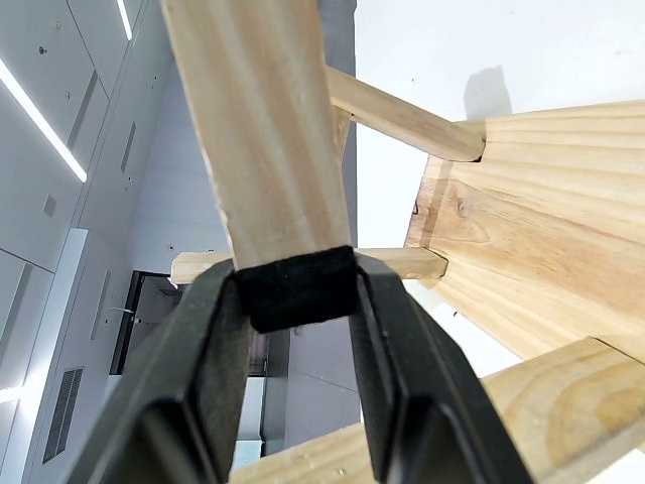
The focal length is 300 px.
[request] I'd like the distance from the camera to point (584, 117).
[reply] around 16.6 cm
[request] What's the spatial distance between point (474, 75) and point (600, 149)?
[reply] around 19.6 cm
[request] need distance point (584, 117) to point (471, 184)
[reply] around 8.2 cm
